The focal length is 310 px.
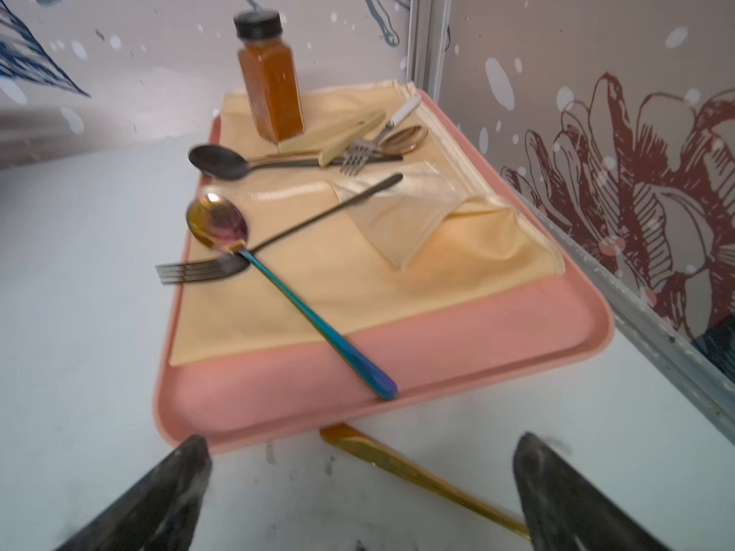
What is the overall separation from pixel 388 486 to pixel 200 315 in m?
0.15

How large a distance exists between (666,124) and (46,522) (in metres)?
0.44

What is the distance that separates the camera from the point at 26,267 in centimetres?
24.0

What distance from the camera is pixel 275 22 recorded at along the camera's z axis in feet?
0.96

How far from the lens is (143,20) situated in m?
0.35

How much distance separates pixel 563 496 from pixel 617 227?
0.29m

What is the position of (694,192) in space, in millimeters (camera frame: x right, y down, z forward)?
(233, -55, 229)

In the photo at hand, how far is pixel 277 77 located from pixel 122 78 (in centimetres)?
23.6

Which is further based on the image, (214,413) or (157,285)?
(157,285)

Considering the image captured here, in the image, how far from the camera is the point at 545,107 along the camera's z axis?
323 mm

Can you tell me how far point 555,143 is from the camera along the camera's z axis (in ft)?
1.06

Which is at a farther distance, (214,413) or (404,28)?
(404,28)

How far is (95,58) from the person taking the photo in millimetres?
356

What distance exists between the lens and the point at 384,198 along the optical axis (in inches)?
11.00

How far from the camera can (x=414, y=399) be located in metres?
0.17

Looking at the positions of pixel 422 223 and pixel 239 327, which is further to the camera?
pixel 422 223

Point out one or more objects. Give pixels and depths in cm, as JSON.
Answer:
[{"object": "pink tray", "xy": [440, 358], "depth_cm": 19.0}, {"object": "gold spoon", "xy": [415, 473], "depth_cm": 15.3}]

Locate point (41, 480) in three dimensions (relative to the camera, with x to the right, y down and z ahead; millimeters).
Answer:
(-165, 96, 150)
